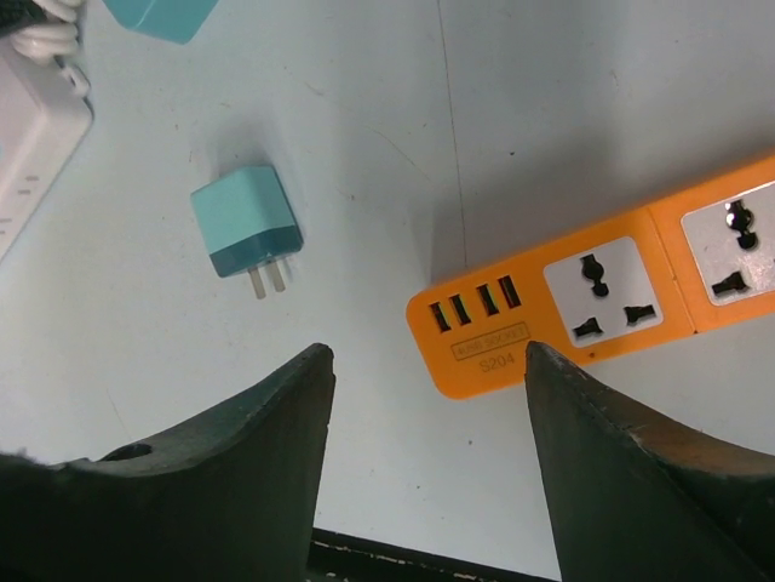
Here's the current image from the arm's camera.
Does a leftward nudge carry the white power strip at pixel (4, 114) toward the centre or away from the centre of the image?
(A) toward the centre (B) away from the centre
(B)
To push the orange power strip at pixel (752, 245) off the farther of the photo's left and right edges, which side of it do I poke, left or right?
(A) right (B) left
(A)
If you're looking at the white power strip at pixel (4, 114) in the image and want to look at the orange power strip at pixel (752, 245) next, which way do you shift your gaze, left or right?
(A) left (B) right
(B)
